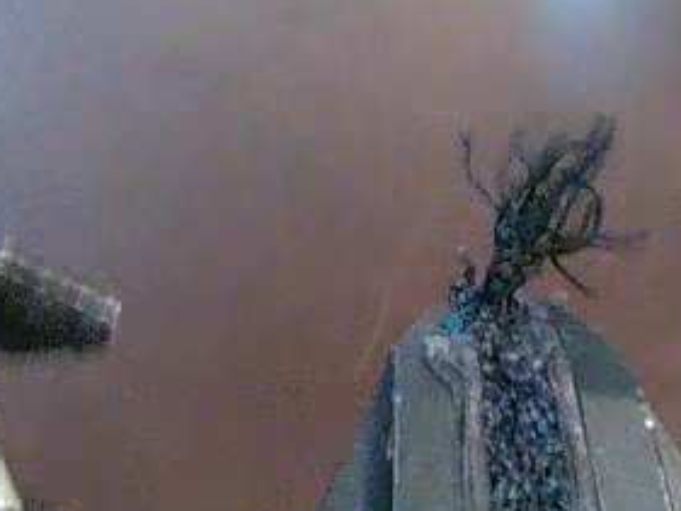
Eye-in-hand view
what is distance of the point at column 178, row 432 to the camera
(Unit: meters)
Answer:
approx. 0.268 m
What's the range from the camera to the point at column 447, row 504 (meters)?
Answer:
approx. 0.075 m
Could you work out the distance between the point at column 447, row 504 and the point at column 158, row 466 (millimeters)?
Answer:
approx. 191 mm
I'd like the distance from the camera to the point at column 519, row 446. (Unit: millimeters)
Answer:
approx. 81 mm
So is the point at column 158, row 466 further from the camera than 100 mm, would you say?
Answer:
yes
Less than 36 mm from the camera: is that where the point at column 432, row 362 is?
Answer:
no
